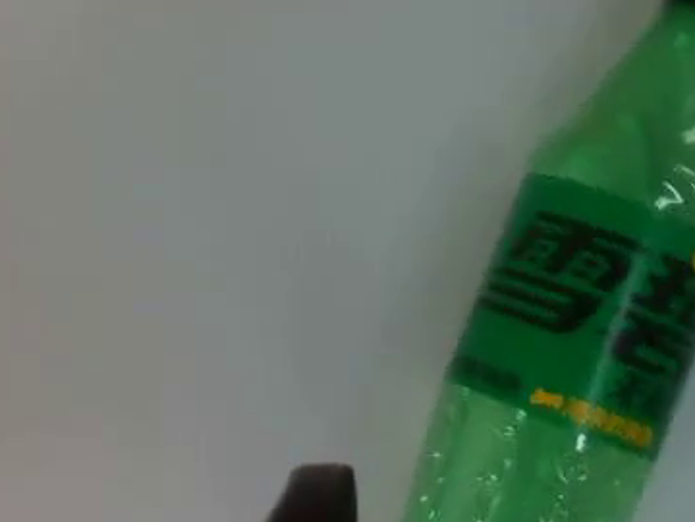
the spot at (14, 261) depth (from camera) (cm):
36.9
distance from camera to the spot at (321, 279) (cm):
36.1
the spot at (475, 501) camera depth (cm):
30.1
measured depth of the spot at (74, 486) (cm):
36.1
